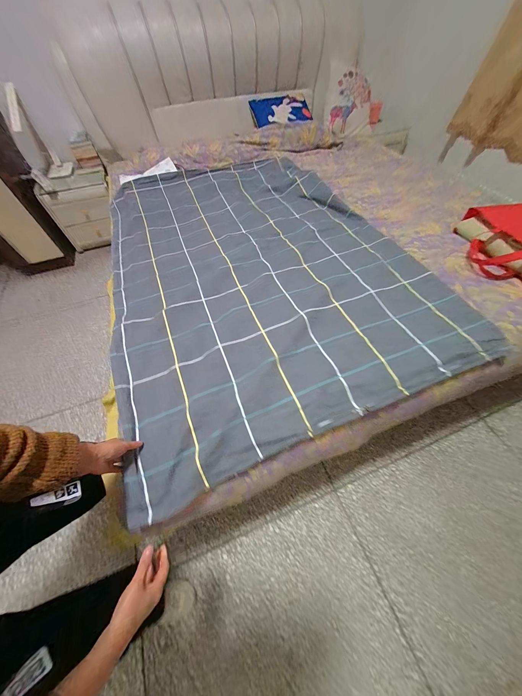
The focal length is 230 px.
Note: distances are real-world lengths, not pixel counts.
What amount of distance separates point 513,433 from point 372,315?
0.990m

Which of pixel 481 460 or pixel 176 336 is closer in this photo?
pixel 176 336

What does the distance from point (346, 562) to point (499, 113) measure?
2.559 meters

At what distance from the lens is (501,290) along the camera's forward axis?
77.6 cm

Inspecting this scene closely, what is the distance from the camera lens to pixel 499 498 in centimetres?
91.9

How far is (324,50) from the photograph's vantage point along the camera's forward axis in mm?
1762

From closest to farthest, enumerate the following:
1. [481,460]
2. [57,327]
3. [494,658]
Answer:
1. [494,658]
2. [481,460]
3. [57,327]

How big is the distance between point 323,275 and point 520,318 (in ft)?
2.066

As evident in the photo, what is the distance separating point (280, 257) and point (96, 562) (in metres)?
1.357

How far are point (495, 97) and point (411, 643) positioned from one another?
8.812 feet

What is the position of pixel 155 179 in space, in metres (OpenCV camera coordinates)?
(-0.569, -0.911, 1.244)

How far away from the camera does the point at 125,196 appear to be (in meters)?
1.196

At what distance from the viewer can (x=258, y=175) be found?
1273mm

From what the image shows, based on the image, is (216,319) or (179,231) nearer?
(216,319)

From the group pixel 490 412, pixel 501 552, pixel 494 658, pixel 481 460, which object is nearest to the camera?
pixel 494 658

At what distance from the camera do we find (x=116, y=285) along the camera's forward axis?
90.4 centimetres

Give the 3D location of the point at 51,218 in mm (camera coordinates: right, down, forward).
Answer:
(-1552, -956, 1702)

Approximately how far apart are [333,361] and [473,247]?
74.1 cm

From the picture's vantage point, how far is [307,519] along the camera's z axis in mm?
905

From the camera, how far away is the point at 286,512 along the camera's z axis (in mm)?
915

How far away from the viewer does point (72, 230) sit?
1680mm

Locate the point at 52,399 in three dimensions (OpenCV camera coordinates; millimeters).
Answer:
(-1083, 267, 1199)

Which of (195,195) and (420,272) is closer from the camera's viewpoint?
(420,272)
